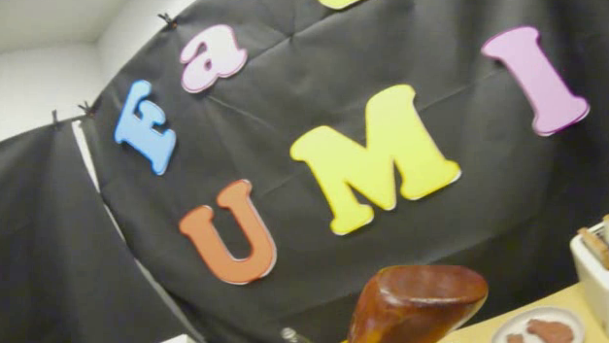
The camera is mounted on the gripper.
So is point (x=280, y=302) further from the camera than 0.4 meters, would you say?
Yes
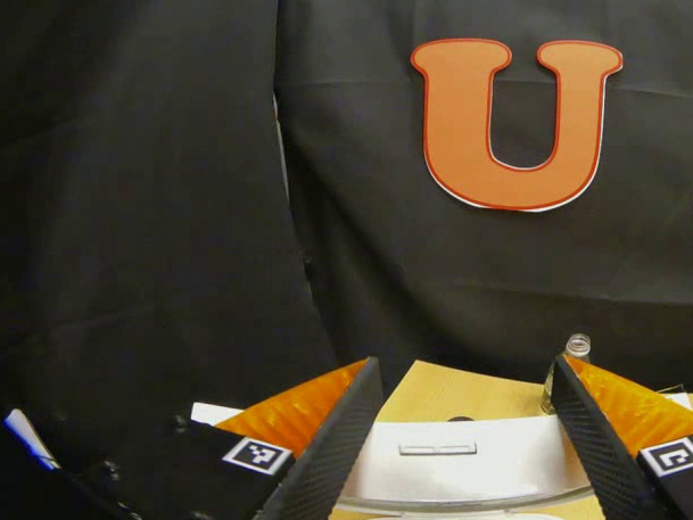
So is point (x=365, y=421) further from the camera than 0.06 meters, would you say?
Yes
